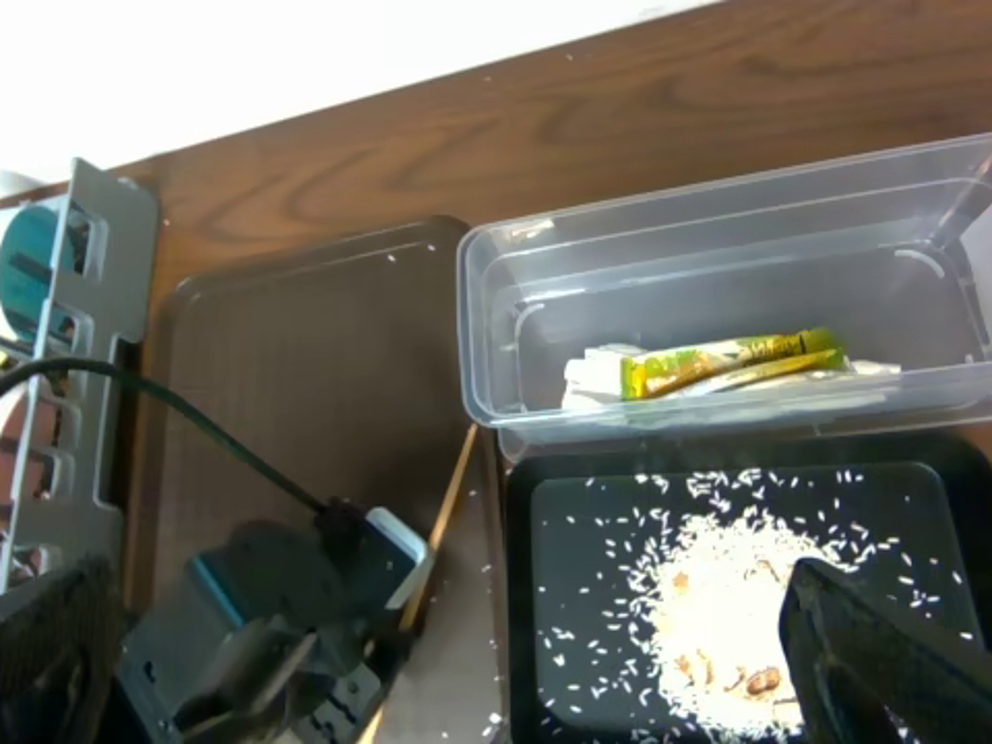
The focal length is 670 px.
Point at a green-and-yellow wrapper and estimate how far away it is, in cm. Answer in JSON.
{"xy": [662, 373], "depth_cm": 42.8}
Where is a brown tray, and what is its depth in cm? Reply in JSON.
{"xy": [304, 339], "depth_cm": 56.2}
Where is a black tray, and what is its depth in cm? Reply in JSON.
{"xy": [947, 523], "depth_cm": 38.3}
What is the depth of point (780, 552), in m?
0.403
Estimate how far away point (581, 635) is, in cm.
42.2
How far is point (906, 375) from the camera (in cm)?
34.6
